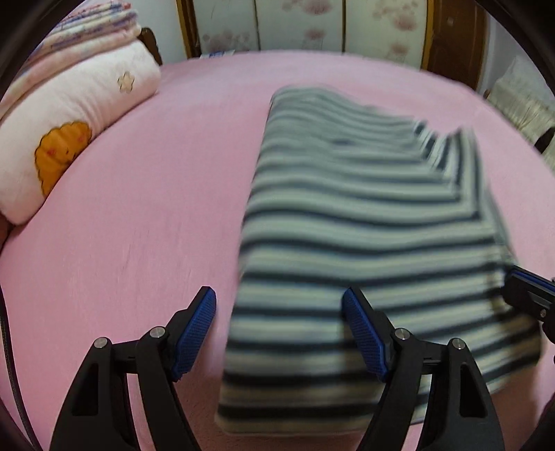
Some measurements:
Q: What's the z-distance of the pink fleece sheet at (x=146, y=215) from the camera (millimetres)?
A: Around 169 millimetres.
Q: Find the distance between the spot at pixel (x=239, y=300) and the camera. [millimetres]
A: Around 101 millimetres.
Q: The spot at pixel (x=252, y=408) and the spot at pixel (x=429, y=289): which one is nearer to the camera?
A: The spot at pixel (x=252, y=408).
Q: Please tell me the depth of the spot at pixel (x=310, y=394) as seen from the camera. [millimetres]
A: Around 81 millimetres.
Q: How far would I have to move to get from the spot at pixel (x=239, y=300) to the pink fleece sheet at (x=146, y=215) in a straight line (millimetres)?
A: Around 132 millimetres.
